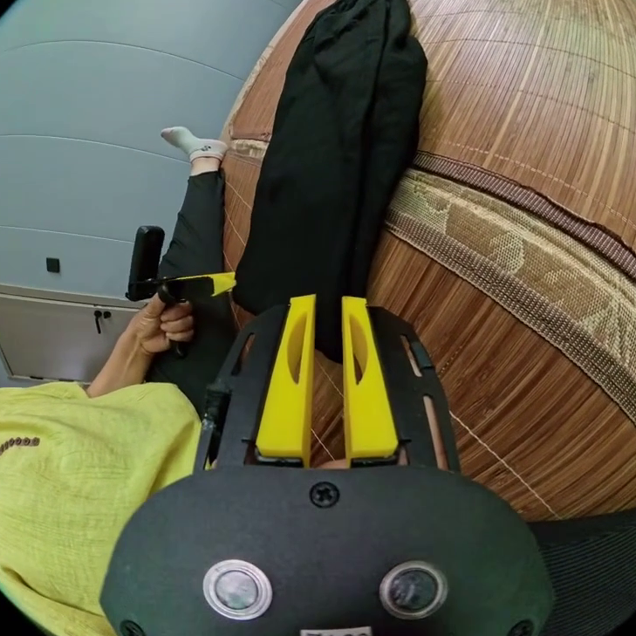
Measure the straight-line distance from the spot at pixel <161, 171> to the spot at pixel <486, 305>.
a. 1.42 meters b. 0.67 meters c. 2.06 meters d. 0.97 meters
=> a
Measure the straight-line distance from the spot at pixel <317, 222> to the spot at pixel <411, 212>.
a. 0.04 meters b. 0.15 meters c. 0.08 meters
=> c
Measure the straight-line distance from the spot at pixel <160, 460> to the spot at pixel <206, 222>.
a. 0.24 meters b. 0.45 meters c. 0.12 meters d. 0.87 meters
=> b
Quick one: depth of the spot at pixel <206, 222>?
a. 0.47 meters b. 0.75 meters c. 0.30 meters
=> a
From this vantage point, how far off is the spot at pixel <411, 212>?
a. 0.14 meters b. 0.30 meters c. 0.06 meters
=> a
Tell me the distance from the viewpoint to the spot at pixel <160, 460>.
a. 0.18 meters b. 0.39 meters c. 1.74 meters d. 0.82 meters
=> a
